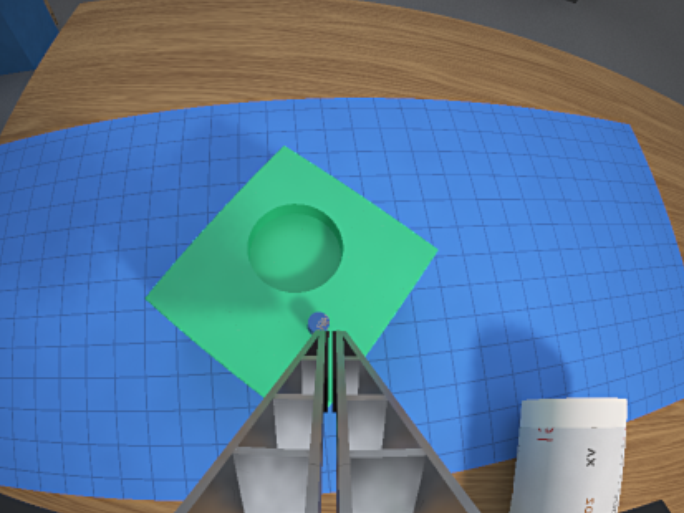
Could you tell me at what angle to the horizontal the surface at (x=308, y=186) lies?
0°

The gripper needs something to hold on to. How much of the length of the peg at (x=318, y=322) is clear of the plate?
0.009 m

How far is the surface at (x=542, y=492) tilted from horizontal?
62°

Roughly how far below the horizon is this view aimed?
68°

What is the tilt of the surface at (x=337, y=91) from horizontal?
1°

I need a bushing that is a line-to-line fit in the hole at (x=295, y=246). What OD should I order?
0.042 m

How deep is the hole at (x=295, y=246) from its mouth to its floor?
0.010 m

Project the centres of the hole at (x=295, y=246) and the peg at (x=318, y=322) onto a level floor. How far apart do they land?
0.037 m

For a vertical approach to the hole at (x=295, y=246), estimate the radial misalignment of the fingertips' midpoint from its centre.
0.050 m

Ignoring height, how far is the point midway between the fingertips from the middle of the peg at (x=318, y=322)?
0.013 m

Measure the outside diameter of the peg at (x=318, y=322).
0.009 m

